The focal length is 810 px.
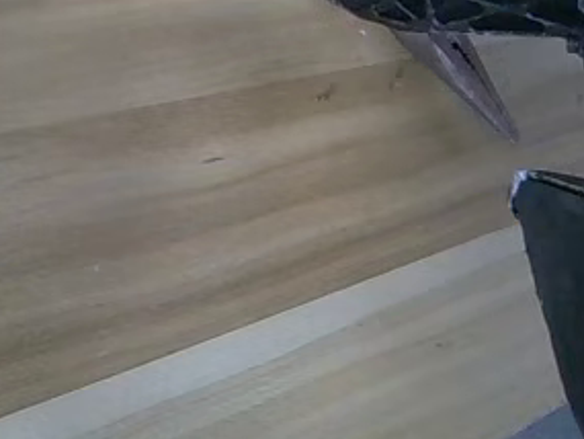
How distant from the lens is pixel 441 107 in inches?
9.83

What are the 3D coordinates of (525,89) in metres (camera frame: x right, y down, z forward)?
(0.076, -0.043, 0.274)

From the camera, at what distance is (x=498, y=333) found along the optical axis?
0.830ft

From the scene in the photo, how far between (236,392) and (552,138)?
0.471 ft

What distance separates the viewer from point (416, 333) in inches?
9.23

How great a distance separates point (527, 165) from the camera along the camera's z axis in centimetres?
27.0

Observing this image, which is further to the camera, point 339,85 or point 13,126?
point 339,85

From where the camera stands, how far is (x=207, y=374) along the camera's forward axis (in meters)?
0.195

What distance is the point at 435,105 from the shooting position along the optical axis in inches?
9.77

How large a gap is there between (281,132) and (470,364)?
0.089m

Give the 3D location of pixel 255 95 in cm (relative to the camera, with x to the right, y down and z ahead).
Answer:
(-1.0, -3.2, 21.0)

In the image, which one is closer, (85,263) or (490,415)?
(85,263)

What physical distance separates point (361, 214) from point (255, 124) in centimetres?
4.0

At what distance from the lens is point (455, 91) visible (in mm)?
253

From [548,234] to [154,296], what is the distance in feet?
0.343

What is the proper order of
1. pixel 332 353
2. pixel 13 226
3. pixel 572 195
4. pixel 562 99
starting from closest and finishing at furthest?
pixel 572 195
pixel 13 226
pixel 332 353
pixel 562 99

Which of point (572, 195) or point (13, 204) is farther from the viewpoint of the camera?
point (13, 204)

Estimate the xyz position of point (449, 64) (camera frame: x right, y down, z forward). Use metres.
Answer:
(0.047, -0.046, 0.246)

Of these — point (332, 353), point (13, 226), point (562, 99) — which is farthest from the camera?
point (562, 99)

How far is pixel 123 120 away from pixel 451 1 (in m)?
0.090

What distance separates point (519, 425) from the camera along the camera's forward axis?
0.256 meters

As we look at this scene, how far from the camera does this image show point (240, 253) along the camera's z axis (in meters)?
0.202
